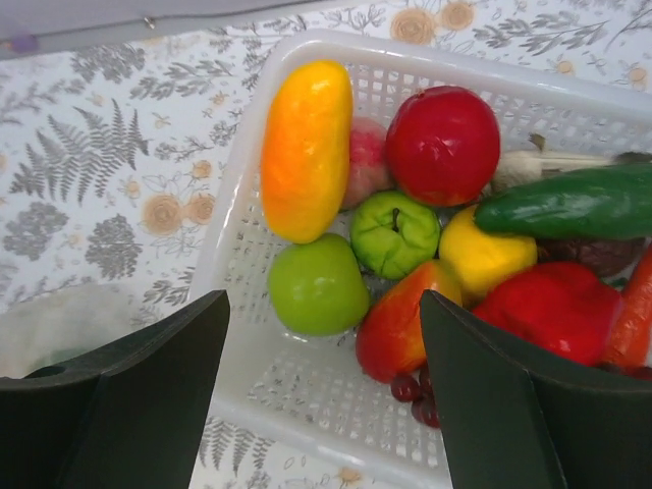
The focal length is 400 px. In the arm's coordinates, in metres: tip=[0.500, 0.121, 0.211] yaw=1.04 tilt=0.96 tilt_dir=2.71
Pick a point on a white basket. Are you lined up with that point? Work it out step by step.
White basket: pixel (300, 391)
Where the gripper would land if lowered vertically: (351, 291)
Gap right in the picture: about -0.037 m
Gap up in the picture: about -0.072 m
Picture right, in the arm's axes = (cos(yaw), sin(yaw)) = (cos(1.04), sin(1.04)) = (0.506, 0.862)
Picture up, in the arm's axes = (-sin(yaw), cos(yaw)) = (-0.862, 0.506)
Move = gap right * picture right + gap up * picture up = -0.037 * (0.506, 0.862) + (-0.072) * (-0.862, 0.506) = (0.043, -0.068) m
New position = tip + move = (0.500, 0.121) + (0.043, -0.068) = (0.543, 0.053) m
Distance to move = sqrt(0.043^2 + (-0.068)^2) = 0.080 m
Lined up (within 0.02 m)? 0.080 >= 0.02, so no
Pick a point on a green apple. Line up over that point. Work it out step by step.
Green apple: pixel (320, 297)
Where the gripper would land if lowered vertically: (351, 291)
Gap right in the picture: about -0.022 m
Gap up in the picture: about -0.005 m
Picture right, in the arm's axes = (cos(yaw), sin(yaw)) = (cos(1.04), sin(1.04)) = (0.506, 0.862)
Picture up, in the arm's axes = (-sin(yaw), cos(yaw)) = (-0.862, 0.506)
Move = gap right * picture right + gap up * picture up = -0.022 * (0.506, 0.862) + (-0.005) * (-0.862, 0.506) = (-0.007, -0.021) m
New position = tip + move = (0.500, 0.121) + (-0.007, -0.021) = (0.493, 0.100) m
Distance to move = sqrt((-0.007)^2 + (-0.021)^2) = 0.022 m
Lined up before moving (within 0.02 m)? 0.022 >= 0.02, so no
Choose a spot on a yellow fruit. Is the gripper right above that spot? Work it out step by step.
Yellow fruit: pixel (483, 259)
Where the gripper would land if lowered vertically: (351, 291)
Gap right in the picture: about 0.089 m
Gap up in the picture: about 0.022 m
Picture right, in the arm's axes = (cos(yaw), sin(yaw)) = (cos(1.04), sin(1.04)) = (0.506, 0.862)
Picture up, in the arm's axes = (-sin(yaw), cos(yaw)) = (-0.862, 0.506)
Move = gap right * picture right + gap up * picture up = 0.089 * (0.506, 0.862) + 0.022 * (-0.862, 0.506) = (0.026, 0.088) m
New position = tip + move = (0.500, 0.121) + (0.026, 0.088) = (0.526, 0.209) m
Distance to move = sqrt(0.026^2 + 0.088^2) = 0.092 m
Lined up (within 0.02 m)? 0.092 >= 0.02, so no
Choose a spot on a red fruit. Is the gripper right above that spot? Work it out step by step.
Red fruit: pixel (442, 143)
Where the gripper would land if lowered vertically: (351, 291)
Gap right in the picture: about 0.058 m
Gap up in the picture: about 0.089 m
Picture right, in the arm's axes = (cos(yaw), sin(yaw)) = (cos(1.04), sin(1.04)) = (0.506, 0.862)
Picture up, in the arm's axes = (-sin(yaw), cos(yaw)) = (-0.862, 0.506)
Move = gap right * picture right + gap up * picture up = 0.058 * (0.506, 0.862) + 0.089 * (-0.862, 0.506) = (-0.047, 0.095) m
New position = tip + move = (0.500, 0.121) + (-0.047, 0.095) = (0.453, 0.216) m
Distance to move = sqrt((-0.047)^2 + 0.095^2) = 0.106 m
Lined up (within 0.02 m)? 0.106 >= 0.02, so no
